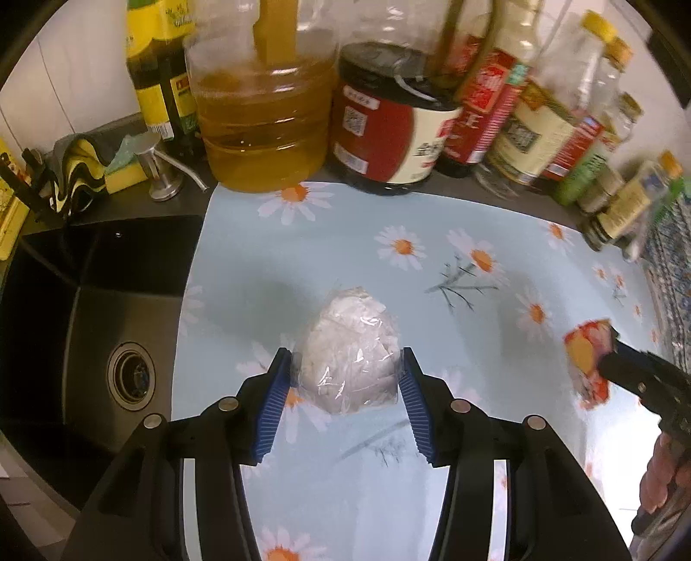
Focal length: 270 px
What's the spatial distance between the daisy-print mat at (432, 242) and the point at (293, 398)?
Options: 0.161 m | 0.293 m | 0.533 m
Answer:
0.161 m
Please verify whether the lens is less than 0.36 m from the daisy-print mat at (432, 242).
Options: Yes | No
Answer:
Yes
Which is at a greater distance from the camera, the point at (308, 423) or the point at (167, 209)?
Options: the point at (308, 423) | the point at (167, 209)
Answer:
the point at (167, 209)
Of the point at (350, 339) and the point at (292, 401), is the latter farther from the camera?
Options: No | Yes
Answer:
Yes
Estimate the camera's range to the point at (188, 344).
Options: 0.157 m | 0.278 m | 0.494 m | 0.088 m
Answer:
0.157 m
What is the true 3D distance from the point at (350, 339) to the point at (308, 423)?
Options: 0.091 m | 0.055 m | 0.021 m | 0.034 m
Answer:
0.091 m
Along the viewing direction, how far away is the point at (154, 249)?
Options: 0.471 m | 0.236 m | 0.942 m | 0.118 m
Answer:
0.236 m
